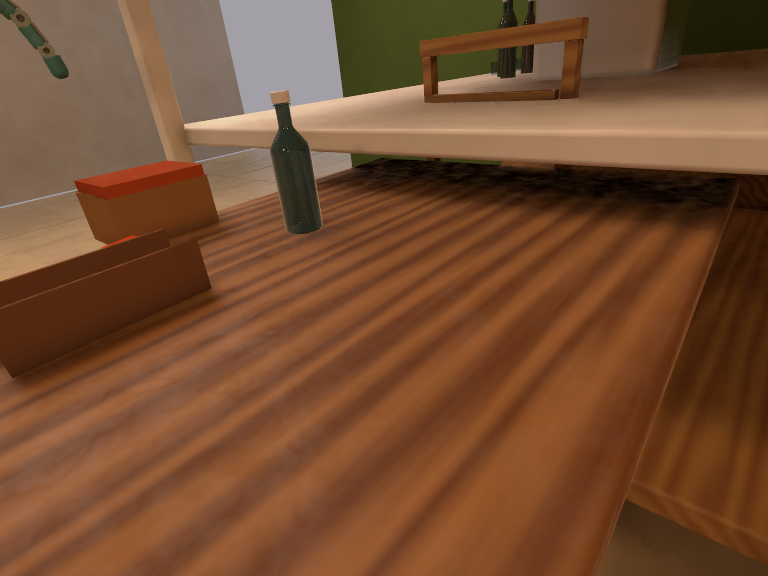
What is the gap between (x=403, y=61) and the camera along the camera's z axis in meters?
3.768

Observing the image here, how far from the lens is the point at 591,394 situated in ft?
1.099

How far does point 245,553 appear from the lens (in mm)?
249

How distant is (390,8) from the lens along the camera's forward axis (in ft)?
11.961

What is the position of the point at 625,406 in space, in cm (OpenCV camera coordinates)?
(17.8, 8.7, 32.1)

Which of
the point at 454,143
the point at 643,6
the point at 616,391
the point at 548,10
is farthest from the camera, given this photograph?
the point at 548,10

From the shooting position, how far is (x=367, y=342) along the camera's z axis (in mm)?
428

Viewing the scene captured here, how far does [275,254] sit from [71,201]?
5.242 metres

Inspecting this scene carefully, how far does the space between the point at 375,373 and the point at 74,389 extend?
0.281 meters

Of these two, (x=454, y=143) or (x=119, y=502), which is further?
(x=454, y=143)

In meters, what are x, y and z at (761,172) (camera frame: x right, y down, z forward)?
(0.433, -0.133, 0.501)

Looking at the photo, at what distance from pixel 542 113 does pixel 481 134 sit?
0.592ft

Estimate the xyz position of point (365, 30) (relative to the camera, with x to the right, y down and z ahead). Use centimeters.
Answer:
(-16.5, -229.2, 388.2)

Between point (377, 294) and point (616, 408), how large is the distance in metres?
0.277

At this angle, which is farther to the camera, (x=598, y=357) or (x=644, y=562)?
(x=644, y=562)

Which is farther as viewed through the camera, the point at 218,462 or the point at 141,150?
the point at 141,150

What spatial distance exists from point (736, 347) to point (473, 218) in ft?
2.771

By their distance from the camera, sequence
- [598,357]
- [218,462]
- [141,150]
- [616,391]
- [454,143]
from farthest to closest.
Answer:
[141,150] → [454,143] → [598,357] → [616,391] → [218,462]

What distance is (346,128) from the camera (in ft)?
2.889

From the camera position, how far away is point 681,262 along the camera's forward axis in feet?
1.689

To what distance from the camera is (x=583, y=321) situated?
0.424 metres

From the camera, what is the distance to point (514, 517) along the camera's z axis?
252 mm

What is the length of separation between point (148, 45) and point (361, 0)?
3.248 m
